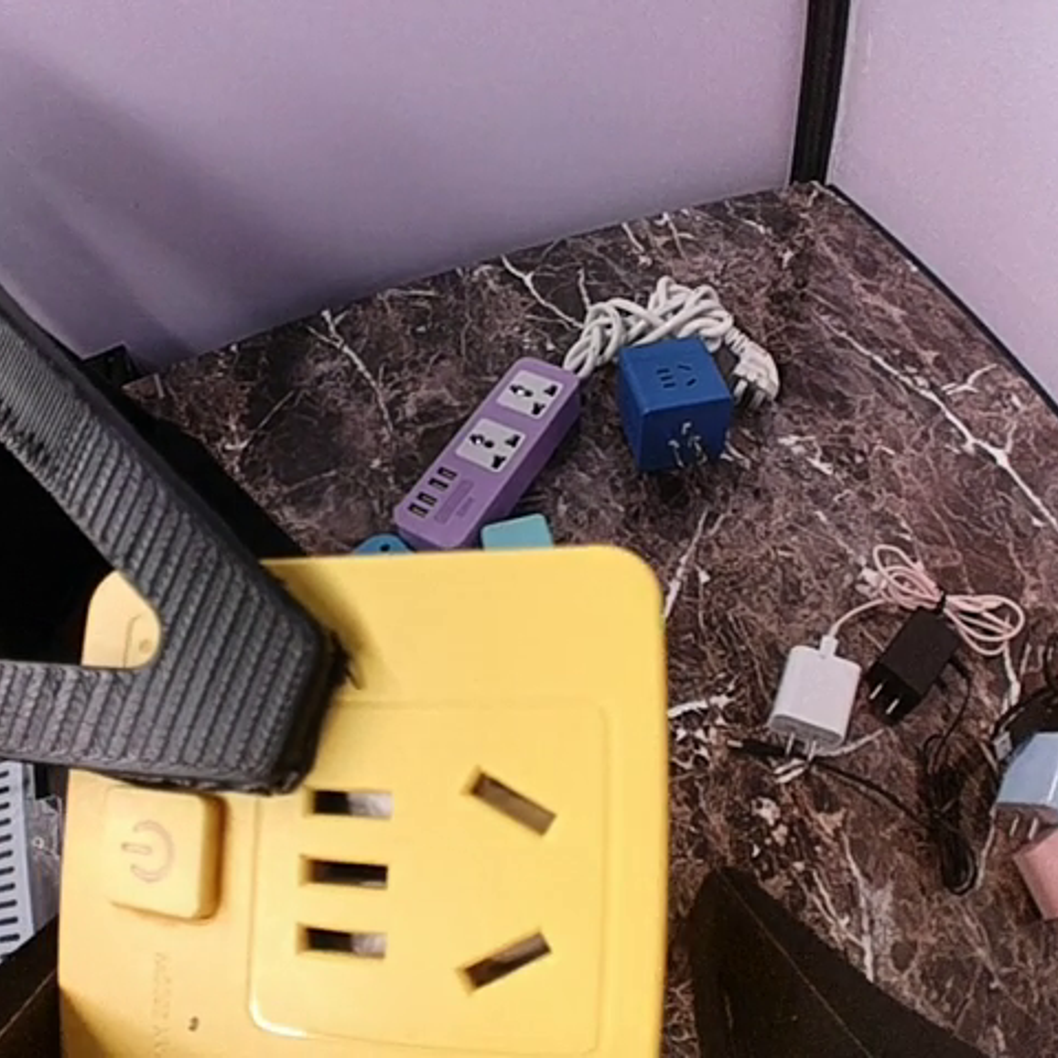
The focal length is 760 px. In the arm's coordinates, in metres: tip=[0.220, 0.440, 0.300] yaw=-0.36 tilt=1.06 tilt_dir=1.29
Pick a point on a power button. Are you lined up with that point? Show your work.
Power button: at (162, 849)
Going straight down, the gripper lands at: (429, 914)
Error right in the image ≈ -0.018 m
Error up in the image ≈ 0.001 m
Image right, in the arm's axes = (cos(yaw), sin(yaw)) = (cos(-0.36), sin(-0.36)) = (0.936, -0.352)
Image up, in the arm's axes = (-sin(yaw), cos(yaw)) = (0.352, 0.936)
Move = error right × image right + error up × image up = -0.018 × (0.936, -0.352) + 0.001 × (0.352, 0.936) = (-0.016, 0.007) m
New position = tip + move = (0.220, 0.440) + (-0.016, 0.007) = (0.204, 0.447) m
Distance to move = √((-0.016)² + 0.007²) = 0.017 m
Lined up (within 0.02 m)? 0.017 < 0.02, so yes
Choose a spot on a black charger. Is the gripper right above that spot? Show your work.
Black charger: at (907, 662)
Going straight down, the gripper lands at: (429, 914)
Error right in the image ≈ 0.224 m
Error up in the image ≈ 0.130 m
Image right, in the arm's axes = (cos(yaw), sin(yaw)) = (cos(-0.36), sin(-0.36)) = (0.936, -0.352)
Image up, in the arm's axes = (-sin(yaw), cos(yaw)) = (0.352, 0.936)
Move = error right × image right + error up × image up = 0.224 × (0.936, -0.352) + 0.130 × (0.352, 0.936) = (0.255, 0.043) m
New position = tip + move = (0.220, 0.440) + (0.255, 0.043) = (0.475, 0.483) m
Distance to move = √(0.255² + 0.043²) = 0.259 m
Lined up (within 0.02 m)? 0.259 ≥ 0.02, so no
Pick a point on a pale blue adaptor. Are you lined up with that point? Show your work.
Pale blue adaptor: at (1037, 779)
Going straight down, the gripper lands at: (429, 914)
Error right in the image ≈ 0.281 m
Error up in the image ≈ 0.048 m
Image right, in the arm's axes = (cos(yaw), sin(yaw)) = (cos(-0.36), sin(-0.36)) = (0.936, -0.352)
Image up, in the arm's axes = (-sin(yaw), cos(yaw)) = (0.352, 0.936)
Move = error right × image right + error up × image up = 0.281 × (0.936, -0.352) + 0.048 × (0.352, 0.936) = (0.280, -0.054) m
New position = tip + move = (0.220, 0.440) + (0.280, -0.054) = (0.500, 0.386) m
Distance to move = √(0.280² + (-0.054)²) = 0.285 m
Lined up (within 0.02 m)? 0.285 ≥ 0.02, so no
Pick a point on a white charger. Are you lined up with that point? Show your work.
White charger: at (814, 699)
Going straight down, the gripper lands at: (429, 914)
Error right in the image ≈ 0.162 m
Error up in the image ≈ 0.118 m
Image right, in the arm's axes = (cos(yaw), sin(yaw)) = (cos(-0.36), sin(-0.36)) = (0.936, -0.352)
Image up, in the arm's axes = (-sin(yaw), cos(yaw)) = (0.352, 0.936)
Move = error right × image right + error up × image up = 0.162 × (0.936, -0.352) + 0.118 × (0.352, 0.936) = (0.193, 0.053) m
New position = tip + move = (0.220, 0.440) + (0.193, 0.053) = (0.413, 0.493) m
Distance to move = √(0.193² + 0.053²) = 0.200 m
Lined up (within 0.02 m)? 0.200 ≥ 0.02, so no
